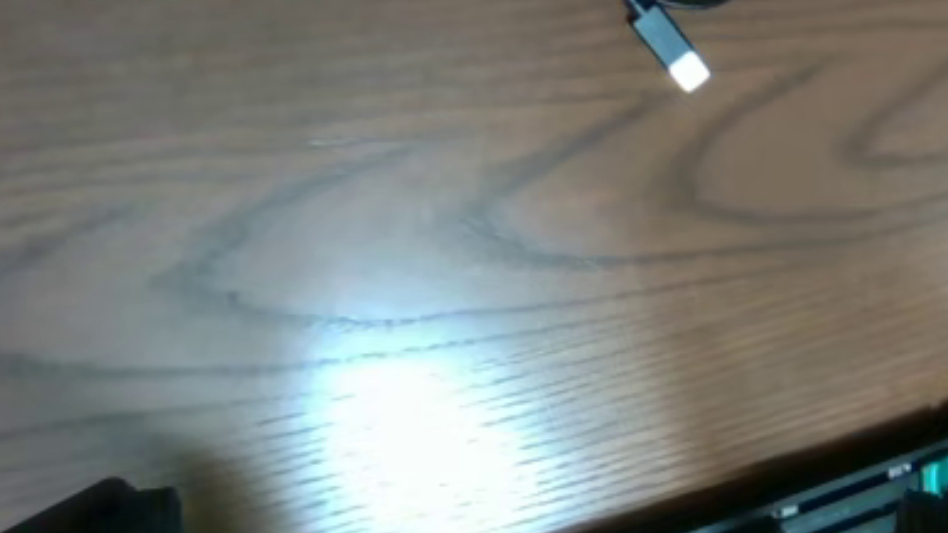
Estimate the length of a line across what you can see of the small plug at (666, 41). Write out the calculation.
True size ≈ 4.0 cm
Opposite edges: (644, 13), (700, 84)
Apparent size = √((700 - 644)² + (84 - 13)²) = 90 px
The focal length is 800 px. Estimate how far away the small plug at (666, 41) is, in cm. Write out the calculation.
Distance = focal length × true size / apparent size = 800 × 4.0 / 90 = 35.6 cm
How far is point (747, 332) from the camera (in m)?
0.39
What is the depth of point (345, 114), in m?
0.31
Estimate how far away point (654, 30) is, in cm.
33.7
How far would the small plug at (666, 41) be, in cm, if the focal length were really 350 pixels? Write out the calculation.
Distance = focal length × true size / apparent size = 350 × 4.0 / 90 = 15.6 cm
